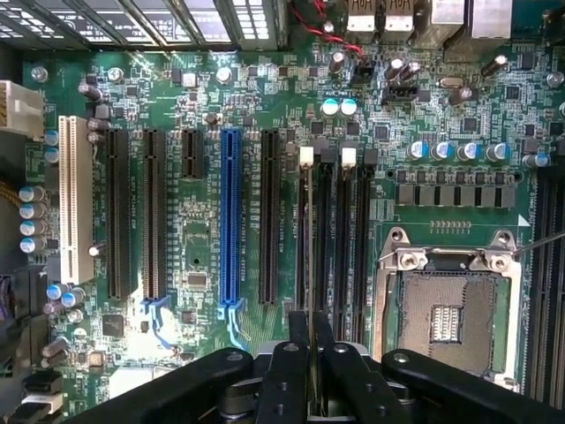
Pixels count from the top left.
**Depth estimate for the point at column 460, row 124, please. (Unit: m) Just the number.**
0.180

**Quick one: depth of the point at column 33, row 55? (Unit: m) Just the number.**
0.186

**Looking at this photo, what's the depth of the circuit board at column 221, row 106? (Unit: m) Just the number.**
0.185

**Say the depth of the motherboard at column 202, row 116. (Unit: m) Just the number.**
0.185

